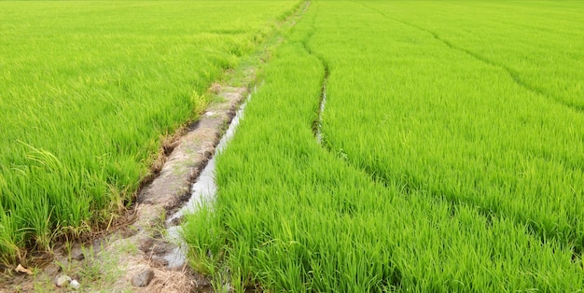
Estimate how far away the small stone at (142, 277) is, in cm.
146.8
